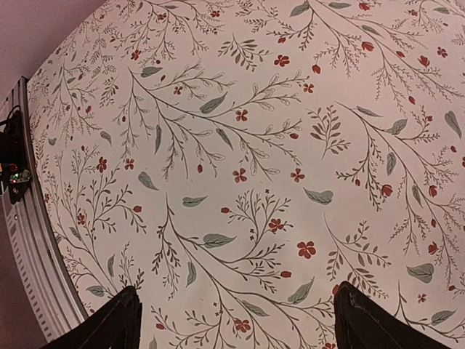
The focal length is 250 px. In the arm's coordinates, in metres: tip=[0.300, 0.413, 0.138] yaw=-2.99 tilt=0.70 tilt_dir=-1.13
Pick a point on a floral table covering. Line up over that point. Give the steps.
Floral table covering: pixel (240, 145)
Spot straight below the gripper: (269, 260)
Gap right in the picture ≈ -0.025 m
Gap up in the picture ≈ 0.111 m
Picture right, in the arm's axes = (cos(yaw), sin(yaw)) = (cos(-2.99), sin(-2.99)) = (-0.989, -0.151)
Picture up, in the arm's axes = (-sin(yaw), cos(yaw)) = (0.151, -0.989)
Move = gap right * picture right + gap up * picture up = -0.025 * (-0.989, -0.151) + 0.111 * (0.151, -0.989) = (0.041, -0.106) m
Target = tip + move = (0.300, 0.413) + (0.041, -0.106) = (0.341, 0.307) m
Length of the move = sqrt(0.041^2 + (-0.106)^2) = 0.114 m
Lined up before moving (within 0.02 m)? 0.114 >= 0.02, so no
